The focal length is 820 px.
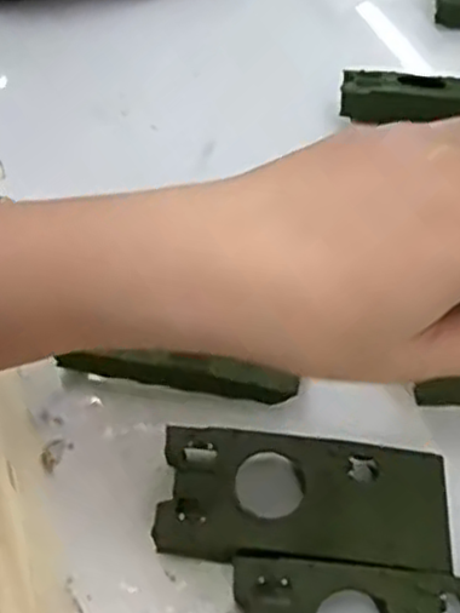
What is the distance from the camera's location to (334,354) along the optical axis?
0.23 meters

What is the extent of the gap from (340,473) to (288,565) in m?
0.04

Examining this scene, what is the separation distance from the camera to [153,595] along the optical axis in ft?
1.00

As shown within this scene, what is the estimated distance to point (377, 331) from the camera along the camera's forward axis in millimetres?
234

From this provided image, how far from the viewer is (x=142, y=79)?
517 mm

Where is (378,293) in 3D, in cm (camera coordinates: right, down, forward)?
(4.0, -0.4, 22.9)

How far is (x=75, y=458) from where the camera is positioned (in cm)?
33.9

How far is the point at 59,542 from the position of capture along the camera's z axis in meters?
0.32

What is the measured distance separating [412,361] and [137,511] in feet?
0.45

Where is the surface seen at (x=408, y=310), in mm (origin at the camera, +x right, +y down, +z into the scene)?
(49, 1, 233)

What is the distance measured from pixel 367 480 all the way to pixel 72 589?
117 millimetres

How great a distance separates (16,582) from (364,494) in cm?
13.3

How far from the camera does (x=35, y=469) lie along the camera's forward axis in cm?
33.4

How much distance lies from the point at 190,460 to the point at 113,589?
54 mm

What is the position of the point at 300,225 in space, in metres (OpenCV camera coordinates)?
(0.019, -0.023, 0.228)

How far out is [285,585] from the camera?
28.8 centimetres

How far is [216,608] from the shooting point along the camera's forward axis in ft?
1.00
